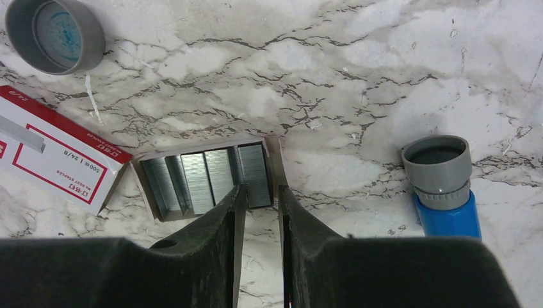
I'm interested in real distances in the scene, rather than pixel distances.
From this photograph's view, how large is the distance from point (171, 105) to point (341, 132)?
90 millimetres

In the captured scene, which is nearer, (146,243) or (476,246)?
(476,246)

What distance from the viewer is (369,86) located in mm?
140

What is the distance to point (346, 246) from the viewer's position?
0.033 m

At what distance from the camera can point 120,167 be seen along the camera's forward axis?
144 millimetres

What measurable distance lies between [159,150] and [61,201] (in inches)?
2.83

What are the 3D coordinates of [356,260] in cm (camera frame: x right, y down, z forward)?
(1.0, 1.2, 3.2)

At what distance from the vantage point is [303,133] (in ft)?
0.489

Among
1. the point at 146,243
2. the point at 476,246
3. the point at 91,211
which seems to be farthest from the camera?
the point at 146,243

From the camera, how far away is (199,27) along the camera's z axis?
0.425ft

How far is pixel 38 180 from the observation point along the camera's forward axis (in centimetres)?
14.7

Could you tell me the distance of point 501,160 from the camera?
0.155 m

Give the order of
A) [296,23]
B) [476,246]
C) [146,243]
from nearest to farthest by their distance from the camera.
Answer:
[476,246]
[296,23]
[146,243]

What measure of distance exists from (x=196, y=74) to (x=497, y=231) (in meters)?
0.203

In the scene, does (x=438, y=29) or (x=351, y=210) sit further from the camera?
(x=351, y=210)

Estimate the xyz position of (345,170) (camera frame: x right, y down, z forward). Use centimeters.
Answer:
(4.1, 0.8, 15.7)

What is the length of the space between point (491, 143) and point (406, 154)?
0.050m

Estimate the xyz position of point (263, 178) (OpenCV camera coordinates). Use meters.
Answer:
(-0.005, 0.012, 0.155)

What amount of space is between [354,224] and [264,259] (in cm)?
6.2

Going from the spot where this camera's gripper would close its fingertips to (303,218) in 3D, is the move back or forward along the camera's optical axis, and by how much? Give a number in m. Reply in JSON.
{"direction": "back", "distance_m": 0.053}

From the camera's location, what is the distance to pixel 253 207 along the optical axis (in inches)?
6.39

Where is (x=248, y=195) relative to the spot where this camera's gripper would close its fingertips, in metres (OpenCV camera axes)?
(-0.009, 0.004, 0.010)

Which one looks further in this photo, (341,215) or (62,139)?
(341,215)

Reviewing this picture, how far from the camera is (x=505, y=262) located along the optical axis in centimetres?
18.2

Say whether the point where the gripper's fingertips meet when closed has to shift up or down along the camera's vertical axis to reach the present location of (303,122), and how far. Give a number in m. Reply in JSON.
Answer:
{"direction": "up", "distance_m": 0.036}

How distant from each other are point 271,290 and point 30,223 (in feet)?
0.521

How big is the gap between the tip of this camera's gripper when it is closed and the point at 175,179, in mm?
51
